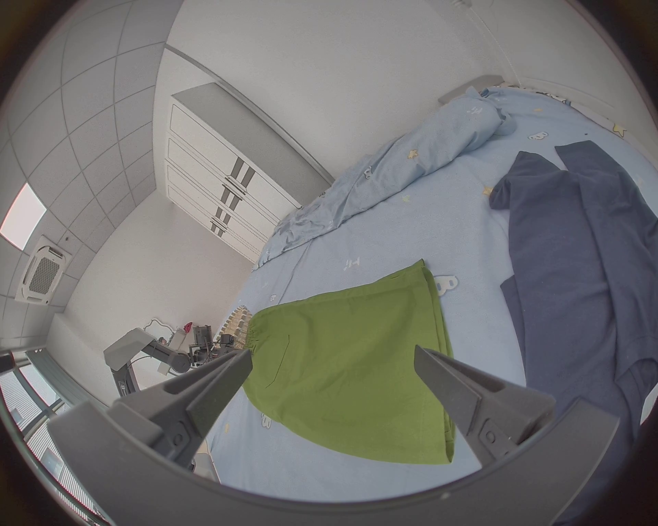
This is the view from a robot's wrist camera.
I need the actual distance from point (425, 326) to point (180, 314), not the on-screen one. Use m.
I get 3.621 metres.
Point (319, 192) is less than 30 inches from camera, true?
No.
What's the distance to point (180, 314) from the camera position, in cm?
That's 248.2 centimetres.
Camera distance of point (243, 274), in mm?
Roughly 3015 millimetres from the viewpoint.
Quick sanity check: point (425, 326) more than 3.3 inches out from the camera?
Yes.
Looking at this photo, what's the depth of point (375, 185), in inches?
I'd estimate 20.7 inches.
